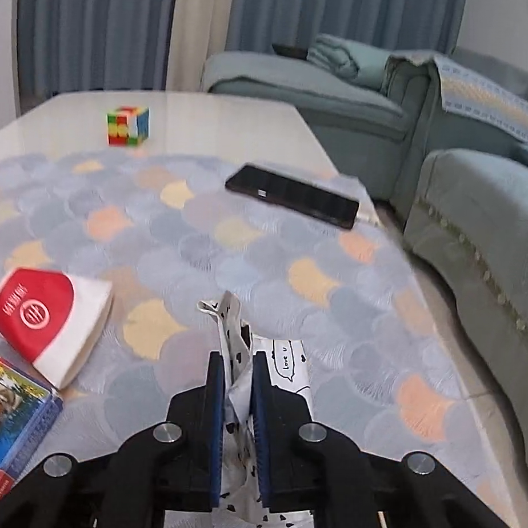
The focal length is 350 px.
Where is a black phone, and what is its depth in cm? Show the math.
Location: (275, 188)
Edge pixels: (233, 175), (356, 215)
Span in the image = √((356 − 233)² + (215 − 175)²) = 129 px
Real span ≈ 16.3 cm
Depth = focal length × real span ÷ span in the image = 350 × 16.3 ÷ 129 = 44.2 cm
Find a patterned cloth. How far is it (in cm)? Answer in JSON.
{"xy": [466, 93], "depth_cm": 81.4}
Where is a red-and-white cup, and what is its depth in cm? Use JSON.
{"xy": [50, 315], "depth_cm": 20.9}
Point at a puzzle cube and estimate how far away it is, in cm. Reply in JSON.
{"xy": [126, 124], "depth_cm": 51.2}
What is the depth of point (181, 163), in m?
0.457
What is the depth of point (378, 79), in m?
1.151
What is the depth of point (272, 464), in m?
0.070
